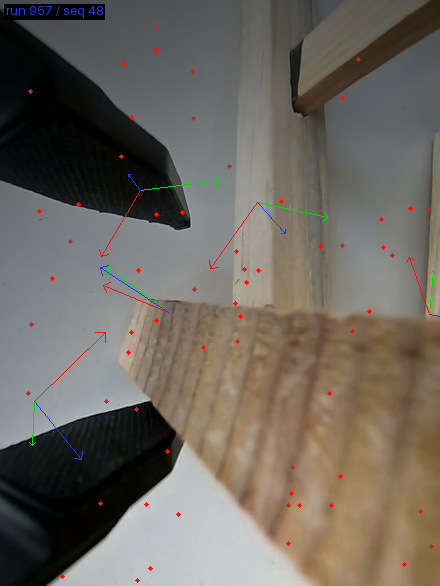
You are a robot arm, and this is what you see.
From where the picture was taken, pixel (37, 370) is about 4.0in away.
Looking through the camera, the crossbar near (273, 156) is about 4.1in away.
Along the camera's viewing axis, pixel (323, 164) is 4.8in out.
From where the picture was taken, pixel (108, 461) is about 2.4in away.
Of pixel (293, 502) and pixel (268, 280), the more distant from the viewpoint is pixel (268, 280).
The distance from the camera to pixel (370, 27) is 3.6in.
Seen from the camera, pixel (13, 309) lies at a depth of 4.0in.
